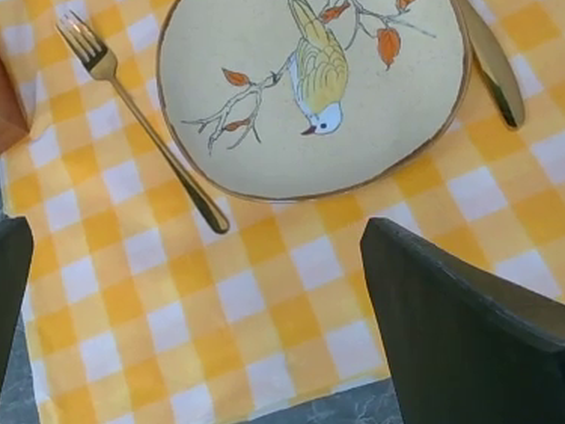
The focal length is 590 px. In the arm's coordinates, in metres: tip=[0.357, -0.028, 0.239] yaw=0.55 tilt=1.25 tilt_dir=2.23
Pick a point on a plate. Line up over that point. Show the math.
Plate: pixel (312, 56)
Where the gripper would land: (325, 310)
Offset right in the image ~ 0.006 m (as if seen from straight overhead; perspective puts the point's pixel left of the landing spot)
Offset up in the image ~ 0.161 m
Image right, in the arm's axes = (cos(yaw), sin(yaw)) = (cos(0.55), sin(0.55)) = (0.853, 0.523)
Image up, in the arm's axes = (-sin(yaw), cos(yaw)) = (-0.523, 0.853)
Move = offset right * image right + offset up * image up = 0.006 * (0.853, 0.523) + 0.161 * (-0.523, 0.853) = (-0.079, 0.140) m
Goal = tip + move = (0.357, -0.028) + (-0.079, 0.140) = (0.278, 0.112) m
Length of the move = sqrt((-0.079)**2 + 0.140**2) = 0.161 m
Lined up before moving (within 0.02 m)? 0.161 >= 0.02, so no
